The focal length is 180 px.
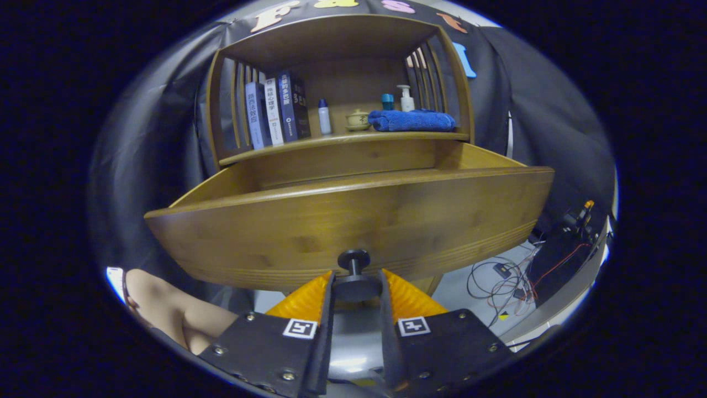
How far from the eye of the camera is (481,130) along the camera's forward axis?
2.107 feet

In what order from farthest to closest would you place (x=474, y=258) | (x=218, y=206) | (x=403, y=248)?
(x=474, y=258) → (x=403, y=248) → (x=218, y=206)

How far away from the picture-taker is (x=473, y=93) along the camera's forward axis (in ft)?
1.76

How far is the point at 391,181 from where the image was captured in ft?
0.37

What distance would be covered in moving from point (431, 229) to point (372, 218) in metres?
0.05

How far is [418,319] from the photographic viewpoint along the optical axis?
65mm

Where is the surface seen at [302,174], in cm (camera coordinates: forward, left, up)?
(43.6, 13.7, 9.2)

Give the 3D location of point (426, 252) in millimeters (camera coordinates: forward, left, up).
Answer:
(152, -63, -48)

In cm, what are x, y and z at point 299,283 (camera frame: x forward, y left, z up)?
(16.3, 6.0, -9.0)

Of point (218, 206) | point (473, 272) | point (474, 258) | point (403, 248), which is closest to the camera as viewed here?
point (218, 206)

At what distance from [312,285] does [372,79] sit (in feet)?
2.33

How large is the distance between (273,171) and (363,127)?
29.8 cm

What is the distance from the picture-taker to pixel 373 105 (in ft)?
1.82

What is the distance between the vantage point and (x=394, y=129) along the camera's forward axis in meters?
0.32

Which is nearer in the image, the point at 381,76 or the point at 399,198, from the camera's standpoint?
the point at 399,198

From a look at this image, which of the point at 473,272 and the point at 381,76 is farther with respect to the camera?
the point at 473,272

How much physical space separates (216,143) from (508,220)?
1.658 ft

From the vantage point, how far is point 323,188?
114 mm

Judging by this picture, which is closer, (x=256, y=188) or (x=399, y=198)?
(x=399, y=198)

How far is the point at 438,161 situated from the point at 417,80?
0.34m

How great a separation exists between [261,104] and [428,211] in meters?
0.54

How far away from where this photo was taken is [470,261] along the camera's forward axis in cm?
17.2
